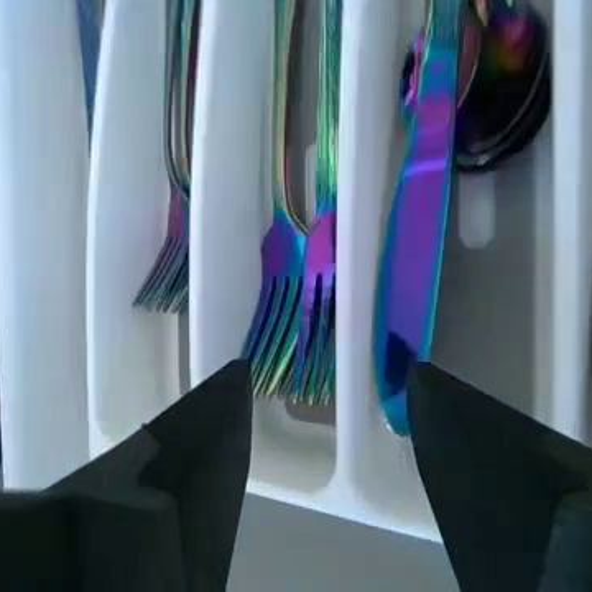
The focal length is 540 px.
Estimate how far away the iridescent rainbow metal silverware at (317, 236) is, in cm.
19.7
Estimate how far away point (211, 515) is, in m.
0.070
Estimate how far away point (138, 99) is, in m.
0.221
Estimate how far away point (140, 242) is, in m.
0.226
